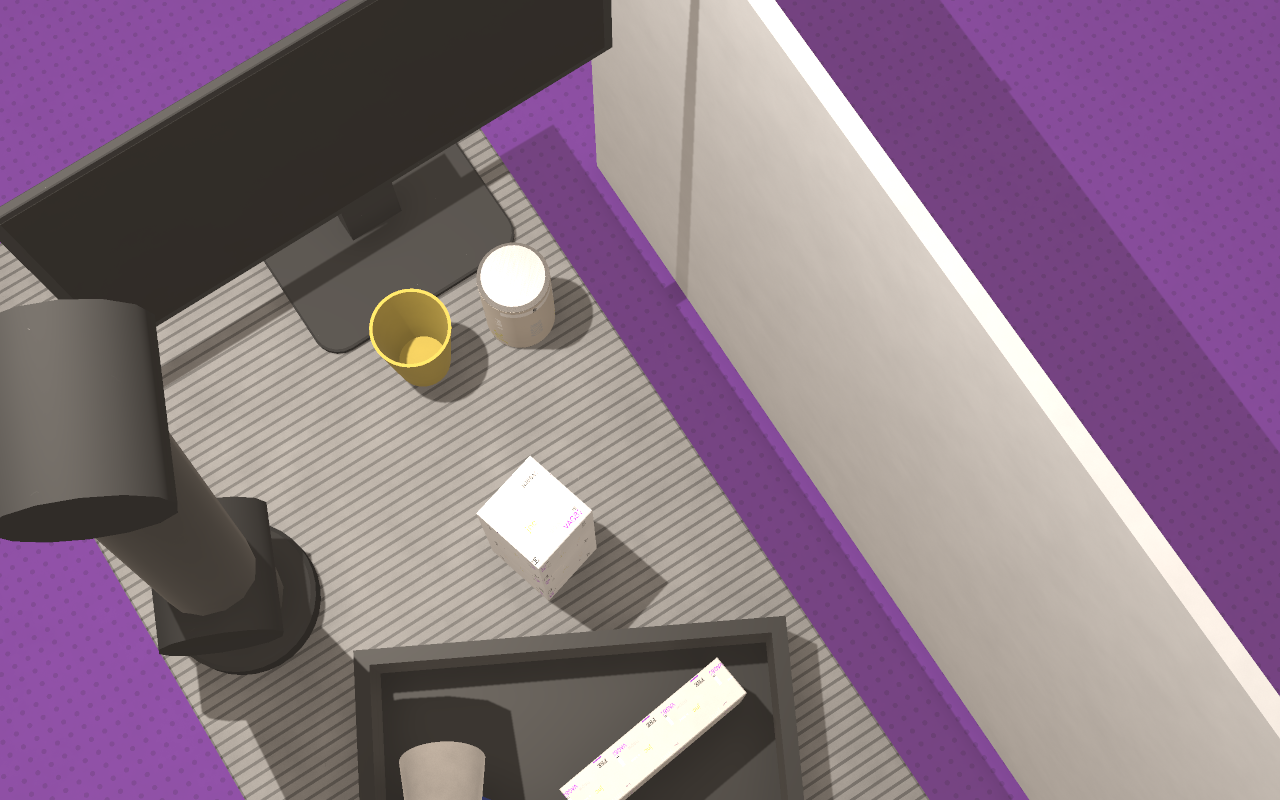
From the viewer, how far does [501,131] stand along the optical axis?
2579mm

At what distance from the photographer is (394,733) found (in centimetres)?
164.2

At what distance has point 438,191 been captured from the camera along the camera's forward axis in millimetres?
1764

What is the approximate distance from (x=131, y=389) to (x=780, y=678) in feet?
2.445

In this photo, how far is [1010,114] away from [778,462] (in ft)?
2.005

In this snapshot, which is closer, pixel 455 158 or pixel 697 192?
pixel 455 158

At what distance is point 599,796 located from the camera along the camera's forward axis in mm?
1538

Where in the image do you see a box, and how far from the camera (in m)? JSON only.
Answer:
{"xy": [658, 737], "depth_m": 1.550}

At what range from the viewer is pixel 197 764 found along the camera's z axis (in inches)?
92.80

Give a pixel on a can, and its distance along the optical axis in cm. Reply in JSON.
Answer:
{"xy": [516, 294], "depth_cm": 162.1}

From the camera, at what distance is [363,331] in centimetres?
172.9

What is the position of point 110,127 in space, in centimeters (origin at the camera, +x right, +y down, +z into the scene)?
(-75.1, -38.7, 257.8)

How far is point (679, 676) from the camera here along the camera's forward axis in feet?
5.431

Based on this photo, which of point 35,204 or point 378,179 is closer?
point 35,204

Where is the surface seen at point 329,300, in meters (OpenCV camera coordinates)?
(-0.297, -0.095, 1.736)

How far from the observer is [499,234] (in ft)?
5.753

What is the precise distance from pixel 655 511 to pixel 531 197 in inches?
37.65

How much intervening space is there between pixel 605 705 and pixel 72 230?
0.630 meters

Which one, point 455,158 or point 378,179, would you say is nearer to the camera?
point 378,179
